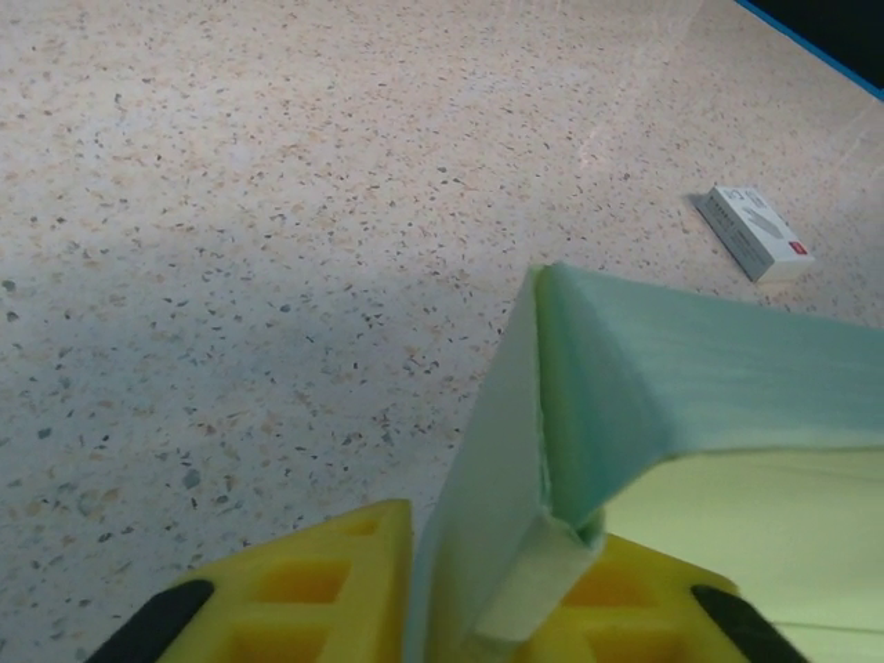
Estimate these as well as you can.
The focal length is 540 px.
end-effector offset to the paper box at (649, 373) (millimeters): 22 right, 41 up, 15 back
